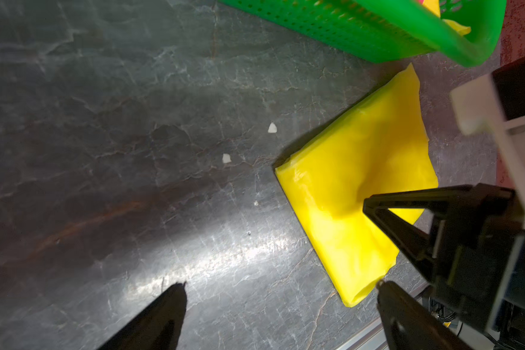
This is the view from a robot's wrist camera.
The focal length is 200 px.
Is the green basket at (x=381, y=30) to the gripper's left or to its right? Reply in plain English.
Right, no doubt.
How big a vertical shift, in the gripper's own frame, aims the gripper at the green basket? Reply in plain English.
That's 4.4 inches up, gripper frame.
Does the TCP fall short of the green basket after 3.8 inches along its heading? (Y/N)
Y
